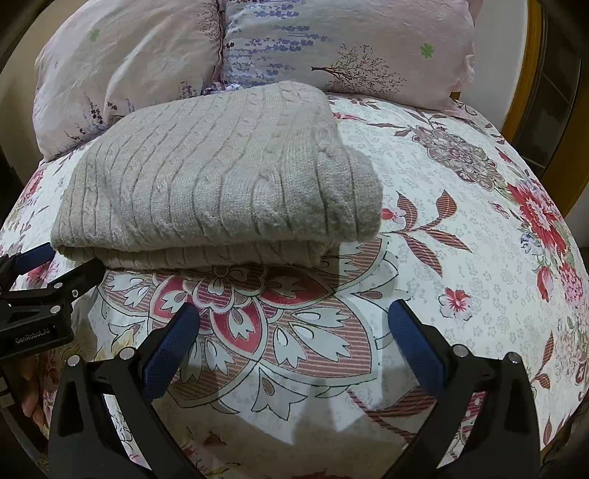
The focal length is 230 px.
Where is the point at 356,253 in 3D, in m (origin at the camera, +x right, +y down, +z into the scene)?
(0.037, 0.007, 0.132)

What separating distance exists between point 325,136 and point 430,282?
0.329 feet

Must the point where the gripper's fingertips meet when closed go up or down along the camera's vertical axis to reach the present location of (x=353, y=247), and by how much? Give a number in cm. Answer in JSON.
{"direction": "up", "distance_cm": 3.3}

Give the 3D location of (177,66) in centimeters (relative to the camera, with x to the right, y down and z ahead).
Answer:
(-16.7, -25.3, 22.2)

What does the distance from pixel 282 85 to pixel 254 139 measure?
101 mm

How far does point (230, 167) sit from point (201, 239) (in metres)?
0.035

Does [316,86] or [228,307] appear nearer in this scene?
[228,307]

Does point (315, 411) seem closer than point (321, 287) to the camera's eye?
Yes

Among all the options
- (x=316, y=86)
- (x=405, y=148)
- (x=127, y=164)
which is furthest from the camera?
(x=316, y=86)

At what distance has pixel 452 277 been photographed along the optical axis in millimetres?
117

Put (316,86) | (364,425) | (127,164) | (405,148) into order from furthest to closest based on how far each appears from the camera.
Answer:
(316,86) > (405,148) > (127,164) > (364,425)

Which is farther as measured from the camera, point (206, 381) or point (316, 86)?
point (316, 86)

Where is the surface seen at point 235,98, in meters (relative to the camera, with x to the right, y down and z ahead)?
(-0.049, -0.120, 0.159)

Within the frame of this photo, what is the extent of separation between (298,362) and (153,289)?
3.78 inches

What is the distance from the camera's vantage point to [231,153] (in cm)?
10.4

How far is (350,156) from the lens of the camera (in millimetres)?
84

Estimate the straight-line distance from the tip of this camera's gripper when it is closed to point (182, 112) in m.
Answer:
0.165

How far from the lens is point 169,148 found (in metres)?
0.108

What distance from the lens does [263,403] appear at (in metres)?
0.083

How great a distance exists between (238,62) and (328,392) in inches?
15.30

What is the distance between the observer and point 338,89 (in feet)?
0.945

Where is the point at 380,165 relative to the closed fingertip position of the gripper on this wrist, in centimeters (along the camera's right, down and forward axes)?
(7.5, -10.4, 5.4)

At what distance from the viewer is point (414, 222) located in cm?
14.5

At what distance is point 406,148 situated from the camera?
0.208m

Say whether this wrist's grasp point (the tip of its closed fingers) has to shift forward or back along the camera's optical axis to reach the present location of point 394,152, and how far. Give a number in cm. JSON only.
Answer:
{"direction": "forward", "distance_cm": 7.1}

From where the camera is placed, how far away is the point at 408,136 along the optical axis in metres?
0.225

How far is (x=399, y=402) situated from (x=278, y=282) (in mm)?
91
